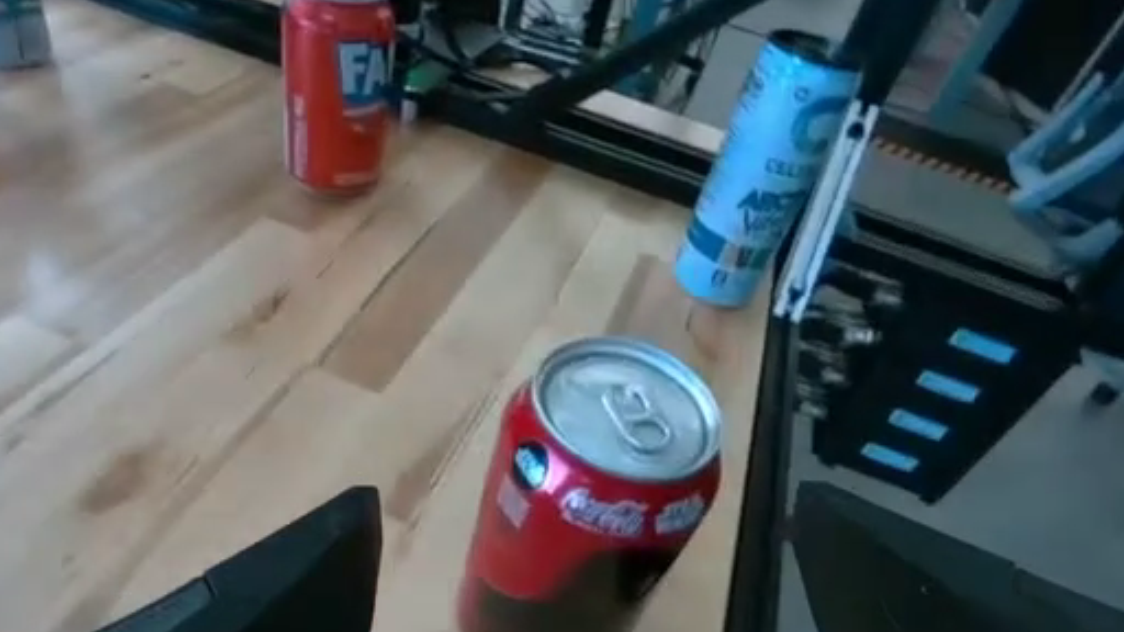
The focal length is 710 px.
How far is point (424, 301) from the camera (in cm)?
41.3
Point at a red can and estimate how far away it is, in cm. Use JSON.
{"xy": [602, 468], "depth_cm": 17.9}
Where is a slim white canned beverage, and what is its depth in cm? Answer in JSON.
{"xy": [3, 31], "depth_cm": 48.7}
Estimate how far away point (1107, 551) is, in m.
1.747
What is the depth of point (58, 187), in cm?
41.9
